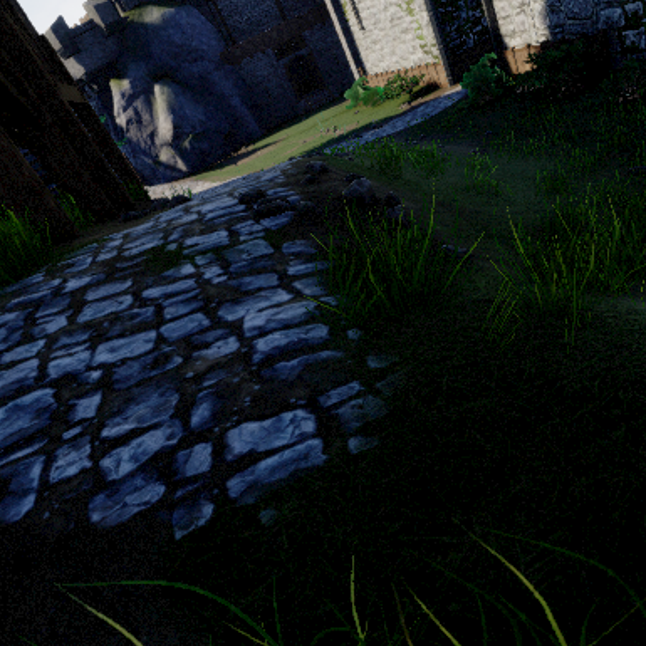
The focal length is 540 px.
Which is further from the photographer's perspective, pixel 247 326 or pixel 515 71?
pixel 515 71

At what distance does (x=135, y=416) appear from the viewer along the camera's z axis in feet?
8.01

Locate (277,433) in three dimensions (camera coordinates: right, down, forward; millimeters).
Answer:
(-164, 426, 2044)

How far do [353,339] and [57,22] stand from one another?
4788 centimetres

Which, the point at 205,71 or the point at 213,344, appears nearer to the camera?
the point at 213,344

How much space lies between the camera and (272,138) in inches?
1481

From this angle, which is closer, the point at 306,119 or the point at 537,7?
the point at 537,7

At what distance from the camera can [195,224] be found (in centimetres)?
499

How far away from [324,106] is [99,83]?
1677 cm

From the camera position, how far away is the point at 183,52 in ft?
137

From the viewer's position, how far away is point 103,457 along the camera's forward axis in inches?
89.0

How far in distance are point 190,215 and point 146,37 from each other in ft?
140

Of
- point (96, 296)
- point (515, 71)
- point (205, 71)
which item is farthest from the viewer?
point (205, 71)

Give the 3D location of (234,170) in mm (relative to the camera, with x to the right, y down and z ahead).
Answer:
(-5009, -8813, 33718)

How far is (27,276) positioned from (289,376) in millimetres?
3384

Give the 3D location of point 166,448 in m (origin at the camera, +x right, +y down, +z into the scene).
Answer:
(-0.60, 0.50, 2.17)

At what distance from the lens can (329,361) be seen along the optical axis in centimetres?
240

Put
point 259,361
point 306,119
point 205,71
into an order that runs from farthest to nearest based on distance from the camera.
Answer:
point 205,71
point 306,119
point 259,361

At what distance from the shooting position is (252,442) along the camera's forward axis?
204 centimetres

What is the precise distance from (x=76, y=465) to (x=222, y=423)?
2.01 ft

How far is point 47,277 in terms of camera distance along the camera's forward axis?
181 inches

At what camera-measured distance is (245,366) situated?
253 cm

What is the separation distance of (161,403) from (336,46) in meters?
46.6
